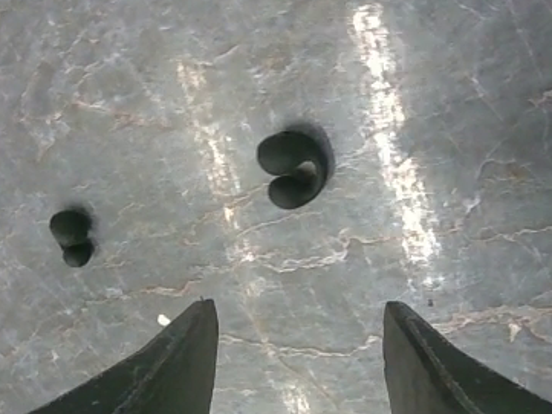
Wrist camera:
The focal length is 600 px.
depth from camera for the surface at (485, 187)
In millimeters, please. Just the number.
179
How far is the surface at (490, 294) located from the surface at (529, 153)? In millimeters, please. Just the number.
50
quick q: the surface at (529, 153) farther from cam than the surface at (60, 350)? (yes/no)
no
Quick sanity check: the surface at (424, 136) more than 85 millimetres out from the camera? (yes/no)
yes
